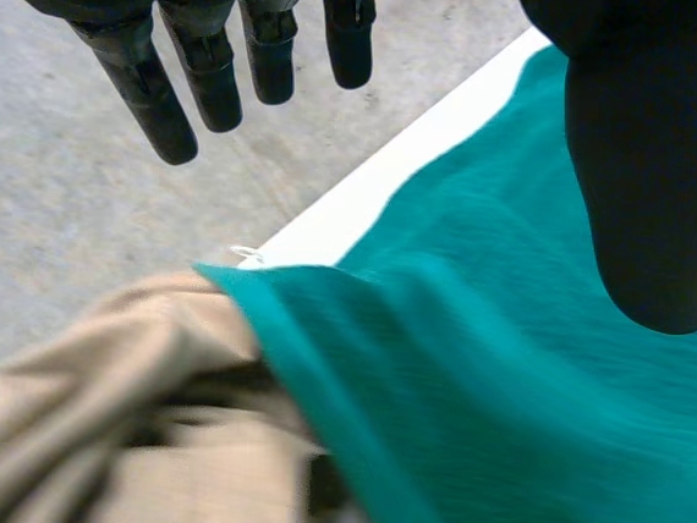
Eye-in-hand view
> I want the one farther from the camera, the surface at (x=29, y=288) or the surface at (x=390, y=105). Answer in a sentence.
The surface at (x=390, y=105) is further away.
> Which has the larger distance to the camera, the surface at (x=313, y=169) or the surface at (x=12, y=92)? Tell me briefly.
the surface at (x=313, y=169)
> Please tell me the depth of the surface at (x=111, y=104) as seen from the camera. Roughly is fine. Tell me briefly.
60 cm, roughly.
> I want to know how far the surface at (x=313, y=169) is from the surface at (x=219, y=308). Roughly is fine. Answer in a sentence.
They're about 51 cm apart.
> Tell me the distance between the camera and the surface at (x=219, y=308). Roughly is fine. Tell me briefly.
Somewhere near 24 cm.
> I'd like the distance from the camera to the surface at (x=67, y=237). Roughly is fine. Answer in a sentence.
The surface at (x=67, y=237) sits about 59 cm away.
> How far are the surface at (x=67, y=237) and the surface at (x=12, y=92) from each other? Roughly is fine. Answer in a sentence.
My estimate is 17 cm.
